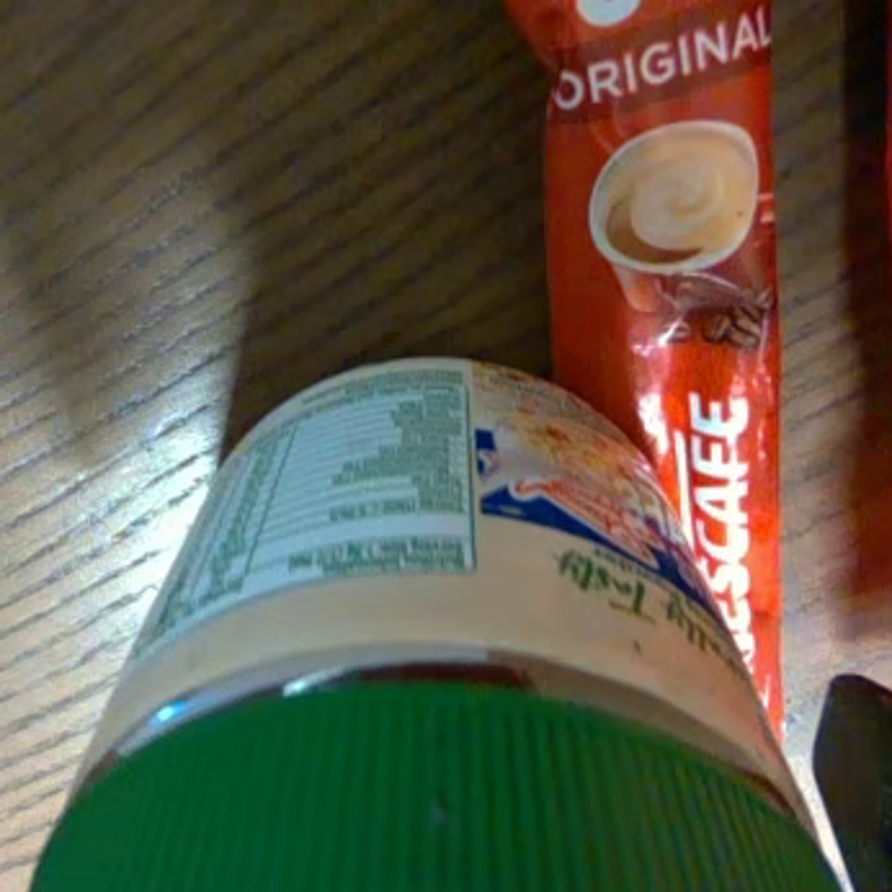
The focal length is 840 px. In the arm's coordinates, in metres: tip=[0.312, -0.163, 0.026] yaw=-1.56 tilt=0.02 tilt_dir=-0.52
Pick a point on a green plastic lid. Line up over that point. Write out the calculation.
Green plastic lid: pixel (413, 803)
Spot straight below the gripper: (372, 584)
Gap right in the image ≈ 0.002 m
Gap up in the image ≈ 0.029 m (measured parallel to the ground, though from here the point appears below the landing spot)
Image right, in the arm's axes = (cos(yaw), sin(yaw)) = (cos(-1.56), sin(-1.56)) = (0.011, -1.000)
Image up, in the arm's axes = (-sin(yaw), cos(yaw)) = (1.000, 0.011)
Move = gap right × image right + gap up × image up = 0.002 × (0.011, -1.000) + 0.029 × (1.000, 0.011) = (0.029, -0.002) m
Target = tip + move = (0.312, -0.163) + (0.029, -0.002) = (0.341, -0.165) m
Length of the move = √(0.029² + (-0.002)²) = 0.029 m
Lined up already (within 0.02 m)? 0.029 ≥ 0.02, so no
